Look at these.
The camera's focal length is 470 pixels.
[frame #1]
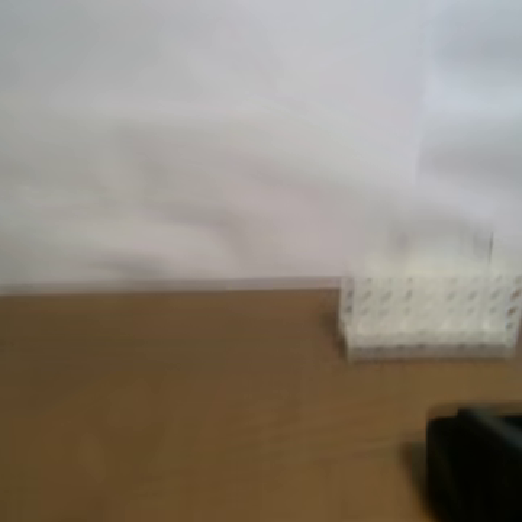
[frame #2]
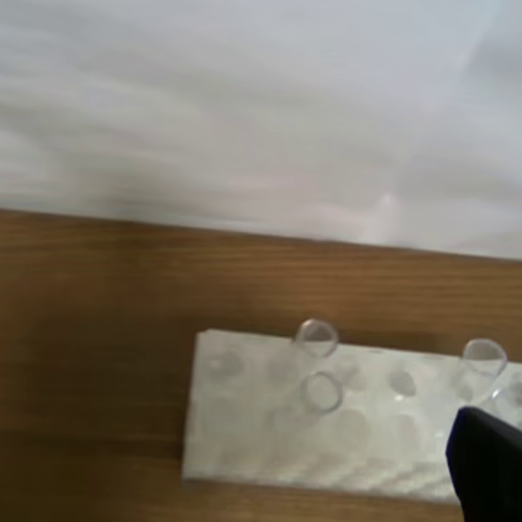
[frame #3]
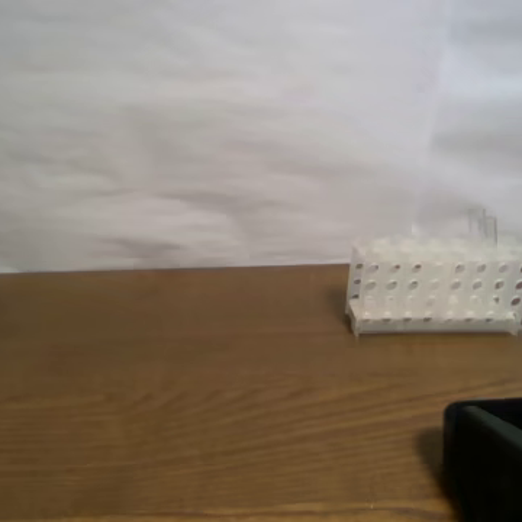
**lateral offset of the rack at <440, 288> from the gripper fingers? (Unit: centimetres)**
right 20.8

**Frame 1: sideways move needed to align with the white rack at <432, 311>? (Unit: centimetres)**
right 19.8

